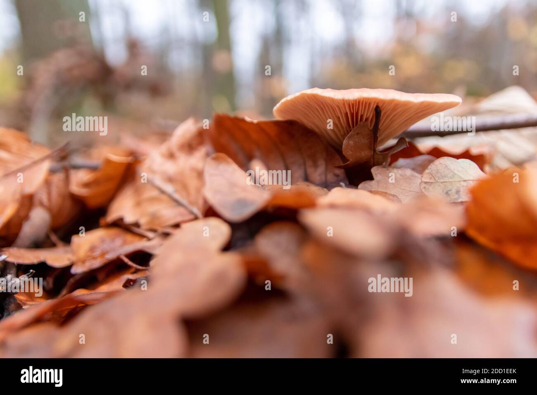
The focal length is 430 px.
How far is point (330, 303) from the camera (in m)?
0.077
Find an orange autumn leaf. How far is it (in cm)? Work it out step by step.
Location: (100, 179)
Edges: (78, 198), (129, 155)
Apparent size = √((129 - 78)² + (198 - 155)²) = 67 px
Actual size ≈ 2.6 cm
Distance from the camera = focal length × actual size / apparent size = 430 × 2.6 / 67 = 16.7 cm
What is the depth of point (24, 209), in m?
0.149
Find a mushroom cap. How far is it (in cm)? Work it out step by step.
Location: (359, 110)
Edges: (273, 112), (459, 103)
Apparent size = √((459 - 273)² + (112 - 103)²) = 186 px
Actual size ≈ 5.7 cm
Distance from the camera = focal length × actual size / apparent size = 430 × 5.7 / 186 = 13.2 cm
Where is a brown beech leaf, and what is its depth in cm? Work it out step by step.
Location: (277, 148)
Edges: (210, 127), (343, 172)
Apparent size = √((343 - 210)² + (172 - 127)²) = 140 px
Actual size ≈ 4.8 cm
Distance from the camera = focal length × actual size / apparent size = 430 × 4.8 / 140 = 14.7 cm
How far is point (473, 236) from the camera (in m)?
0.086
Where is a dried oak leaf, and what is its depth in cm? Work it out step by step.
Location: (122, 330)
Edges: (51, 336), (182, 325)
Apparent size = √((182 - 51)² + (336 - 325)²) = 131 px
Actual size ≈ 2.4 cm
Distance from the camera = focal length × actual size / apparent size = 430 × 2.4 / 131 = 7.9 cm
